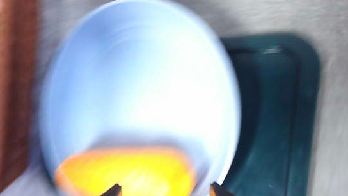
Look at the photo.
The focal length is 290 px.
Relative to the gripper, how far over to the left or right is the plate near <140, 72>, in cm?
left 2.2 cm
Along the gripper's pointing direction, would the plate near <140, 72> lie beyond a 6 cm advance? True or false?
true
